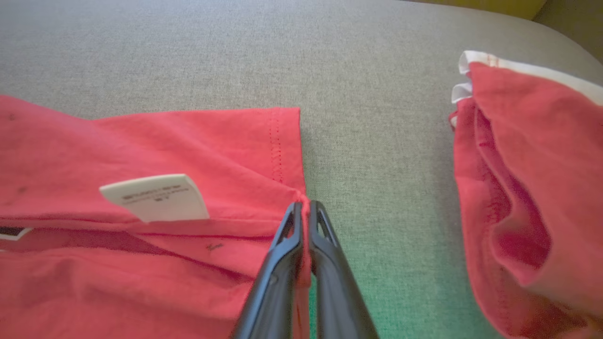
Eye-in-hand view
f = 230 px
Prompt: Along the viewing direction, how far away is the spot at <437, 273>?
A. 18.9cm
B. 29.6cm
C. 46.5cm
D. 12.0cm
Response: D.

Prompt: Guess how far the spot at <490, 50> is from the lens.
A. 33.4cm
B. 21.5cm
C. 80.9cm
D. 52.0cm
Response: B.

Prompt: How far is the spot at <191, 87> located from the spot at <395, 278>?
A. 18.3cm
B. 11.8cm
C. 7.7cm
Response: A.

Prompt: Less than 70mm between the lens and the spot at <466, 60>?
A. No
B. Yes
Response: A.

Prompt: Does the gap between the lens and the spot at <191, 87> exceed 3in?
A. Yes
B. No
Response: A.

